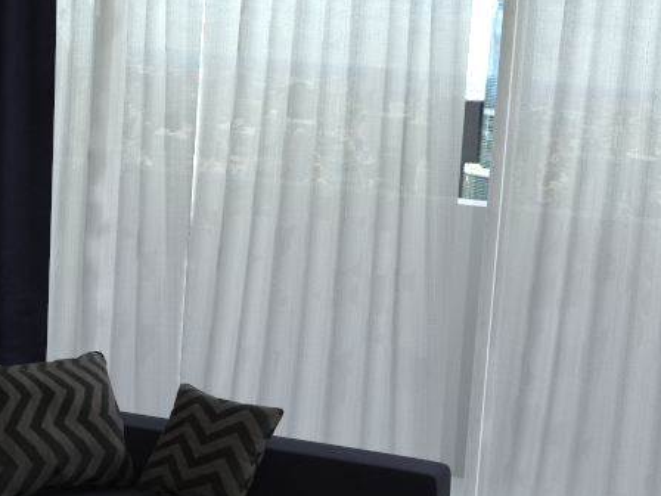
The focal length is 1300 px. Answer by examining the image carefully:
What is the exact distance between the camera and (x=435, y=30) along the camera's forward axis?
4.86 m

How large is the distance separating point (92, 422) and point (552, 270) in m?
1.71

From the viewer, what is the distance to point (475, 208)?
16.4ft

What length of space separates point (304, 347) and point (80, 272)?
3.46 feet

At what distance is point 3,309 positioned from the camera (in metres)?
5.59

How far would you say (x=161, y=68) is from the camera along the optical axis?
5.35 metres

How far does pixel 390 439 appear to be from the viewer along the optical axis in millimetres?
5082

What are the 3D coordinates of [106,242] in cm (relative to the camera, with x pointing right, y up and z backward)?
(-91, 2, -552)

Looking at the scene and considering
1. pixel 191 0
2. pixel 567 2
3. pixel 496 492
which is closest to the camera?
pixel 567 2

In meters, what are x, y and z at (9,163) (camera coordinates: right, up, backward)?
(-1.30, 0.35, -5.52)

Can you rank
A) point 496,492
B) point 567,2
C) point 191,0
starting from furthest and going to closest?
point 191,0
point 496,492
point 567,2

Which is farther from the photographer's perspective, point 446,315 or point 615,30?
point 446,315

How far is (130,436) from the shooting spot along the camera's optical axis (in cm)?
477

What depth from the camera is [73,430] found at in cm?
455

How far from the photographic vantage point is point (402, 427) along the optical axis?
5.07 meters

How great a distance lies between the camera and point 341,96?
5103 mm

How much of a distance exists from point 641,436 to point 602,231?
2.55ft

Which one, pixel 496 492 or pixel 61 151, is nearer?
pixel 496 492

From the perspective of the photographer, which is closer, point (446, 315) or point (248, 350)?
point (446, 315)

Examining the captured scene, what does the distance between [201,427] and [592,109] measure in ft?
5.82

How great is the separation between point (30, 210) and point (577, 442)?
2439 millimetres

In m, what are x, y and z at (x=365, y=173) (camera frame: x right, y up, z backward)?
(0.14, 0.29, -5.07)

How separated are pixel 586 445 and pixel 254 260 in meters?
1.50
